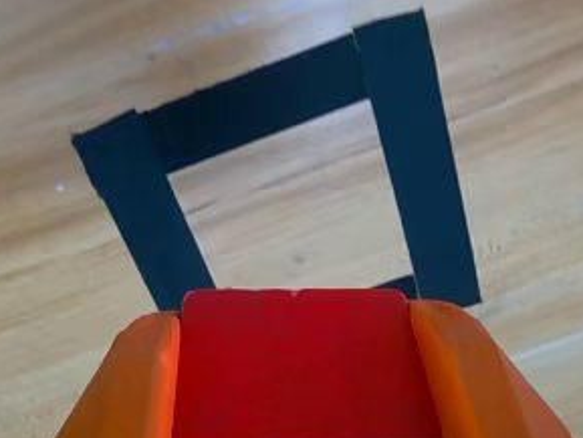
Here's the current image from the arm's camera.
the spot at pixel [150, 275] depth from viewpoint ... 24.5 centimetres
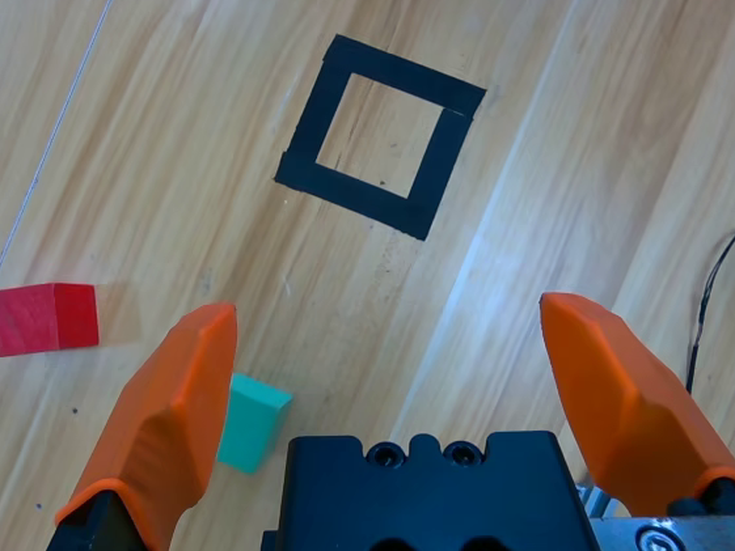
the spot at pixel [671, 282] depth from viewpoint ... 30.6 centimetres
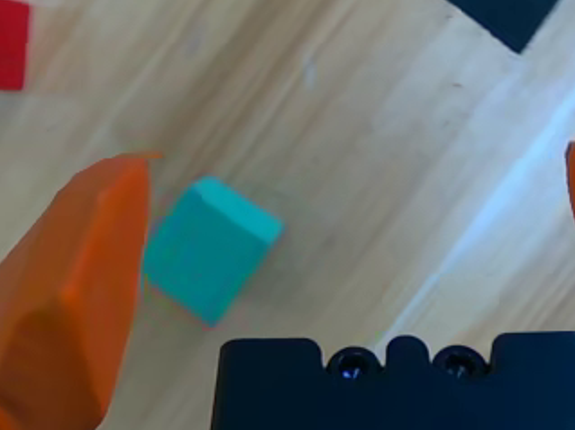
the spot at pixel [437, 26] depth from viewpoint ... 29.4 centimetres
